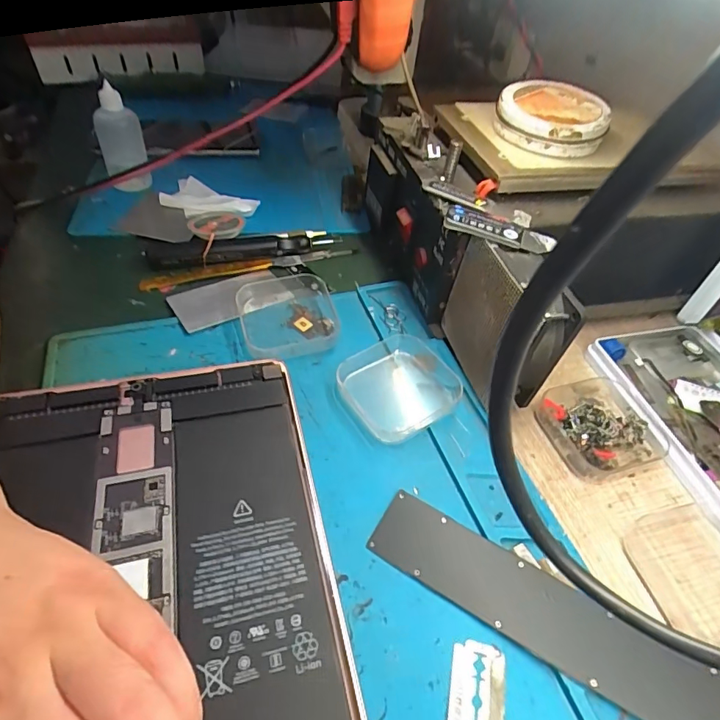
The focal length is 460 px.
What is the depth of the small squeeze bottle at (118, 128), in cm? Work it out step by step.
Edges: (103, 79), (135, 192)
Physical size ≈ 10.4 cm
Size in the image = sqrt((135 - 103)^2 + (192 - 79)^2) = 117 px
Depth = focal length * physical size / size in the image = 460 * 10.4 / 117 = 40.9 cm
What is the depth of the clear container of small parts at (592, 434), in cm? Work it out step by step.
Edges: (557, 387), (630, 470)
Physical size ≈ 6.8 cm
Size in the image = sqrt((630 - 557)^2 + (470 - 387)^2) = 111 px
Depth = focal length * physical size / size in the image = 460 * 6.8 / 111 = 28.2 cm
